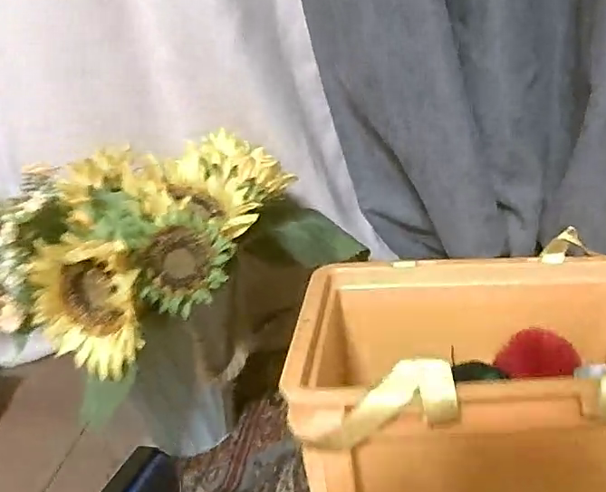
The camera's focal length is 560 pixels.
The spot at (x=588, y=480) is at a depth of 33.6 cm.
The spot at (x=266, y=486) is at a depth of 44.3 cm.
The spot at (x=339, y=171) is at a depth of 60.4 cm.
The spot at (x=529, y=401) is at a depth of 30.7 cm.
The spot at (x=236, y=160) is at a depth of 44.1 cm.
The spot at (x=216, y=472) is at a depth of 46.2 cm.
